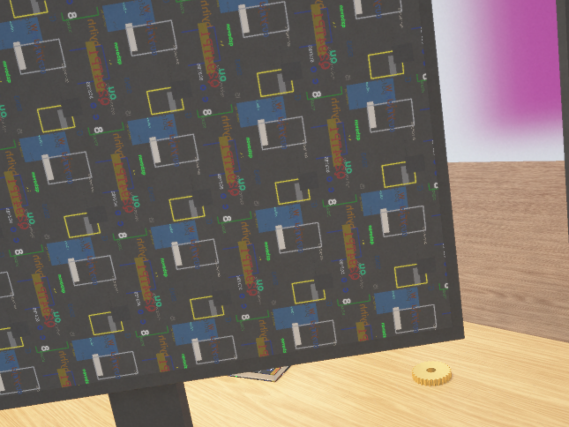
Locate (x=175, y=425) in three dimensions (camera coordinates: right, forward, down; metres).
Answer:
(-0.089, 0.469, 0.172)

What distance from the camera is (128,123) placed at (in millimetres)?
406

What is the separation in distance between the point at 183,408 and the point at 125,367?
0.06 meters

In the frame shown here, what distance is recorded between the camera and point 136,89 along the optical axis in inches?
15.77

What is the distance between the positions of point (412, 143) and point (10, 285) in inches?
12.33

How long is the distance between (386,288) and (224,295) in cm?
12.2

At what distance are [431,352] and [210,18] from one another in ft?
1.58

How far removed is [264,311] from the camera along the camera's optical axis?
43.8 centimetres

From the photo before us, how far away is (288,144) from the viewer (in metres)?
0.41

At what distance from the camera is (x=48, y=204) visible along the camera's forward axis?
16.44 inches

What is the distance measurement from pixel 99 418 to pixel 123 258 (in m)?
0.33

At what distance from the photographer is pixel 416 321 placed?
0.44m

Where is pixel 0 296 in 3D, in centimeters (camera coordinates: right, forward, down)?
(-21.2, 43.2, 6.2)

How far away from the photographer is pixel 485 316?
2207 millimetres

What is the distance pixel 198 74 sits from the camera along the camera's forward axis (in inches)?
15.71

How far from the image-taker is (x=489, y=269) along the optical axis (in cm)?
267.1

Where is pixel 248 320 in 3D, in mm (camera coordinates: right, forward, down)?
(-27, 439, 81)
